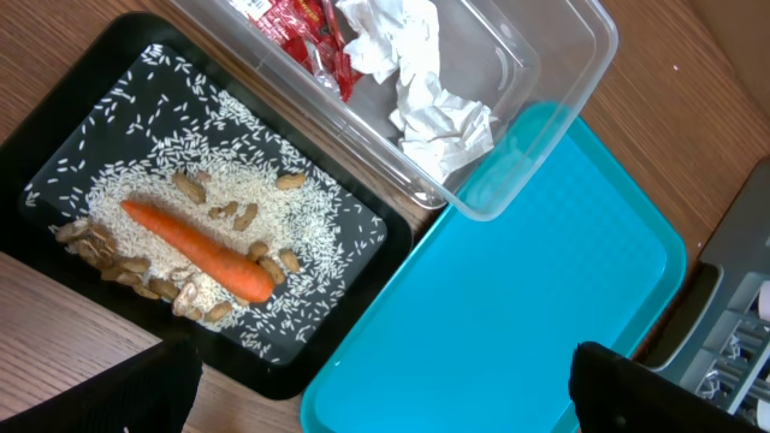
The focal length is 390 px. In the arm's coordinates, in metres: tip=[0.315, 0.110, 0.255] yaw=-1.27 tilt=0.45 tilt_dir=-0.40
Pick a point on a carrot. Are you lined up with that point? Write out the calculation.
Carrot: at (236, 272)
Going straight down, the gripper lands at: (296, 221)
Offset right in the picture ≈ -0.050 m
Offset up in the picture ≈ -0.036 m
Picture right, in the arm's axes = (cos(yaw), sin(yaw)) = (cos(-1.27), sin(-1.27)) = (0.296, -0.955)
Picture up, in the arm's axes = (-sin(yaw), cos(yaw)) = (0.955, 0.296)
Move = offset right · picture right + offset up · picture up = -0.050 · (0.296, -0.955) + (-0.036) · (0.955, 0.296) = (-0.049, 0.037) m
New position = tip + move = (0.315, 0.110) + (-0.049, 0.037) = (0.266, 0.147) m
Distance to move = √((-0.049)² + 0.037²) = 0.061 m
Lined up (within 0.02 m)? 0.061 ≥ 0.02, so no
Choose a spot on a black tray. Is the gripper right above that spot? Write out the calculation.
Black tray: at (137, 30)
Going straight down, the gripper lands at: (296, 221)
Offset right in the picture ≈ -0.113 m
Offset up in the picture ≈ 0.145 m
Picture right, in the arm's axes = (cos(yaw), sin(yaw)) = (cos(-1.27), sin(-1.27)) = (0.296, -0.955)
Picture up, in the arm's axes = (-sin(yaw), cos(yaw)) = (0.955, 0.296)
Move = offset right · picture right + offset up · picture up = -0.113 · (0.296, -0.955) + 0.145 · (0.955, 0.296) = (0.105, 0.151) m
New position = tip + move = (0.315, 0.110) + (0.105, 0.151) = (0.420, 0.261) m
Distance to move = √(0.105² + 0.151²) = 0.184 m
Lined up (within 0.02 m)? 0.184 ≥ 0.02, so no
